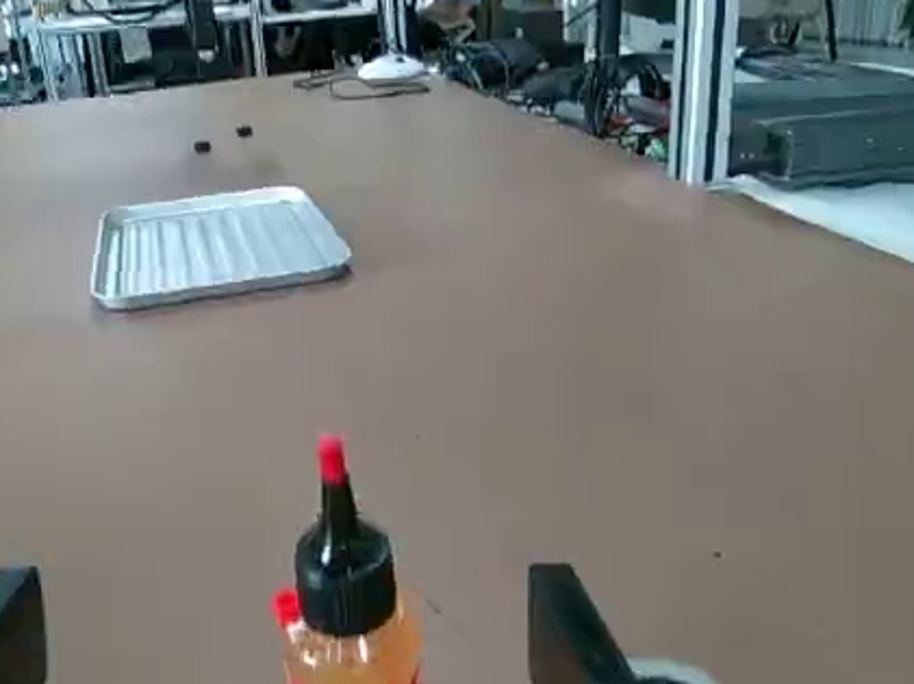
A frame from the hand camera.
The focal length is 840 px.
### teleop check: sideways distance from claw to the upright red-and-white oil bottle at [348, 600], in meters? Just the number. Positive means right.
0.010

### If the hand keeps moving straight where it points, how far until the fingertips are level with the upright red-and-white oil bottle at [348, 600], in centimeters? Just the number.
2.6

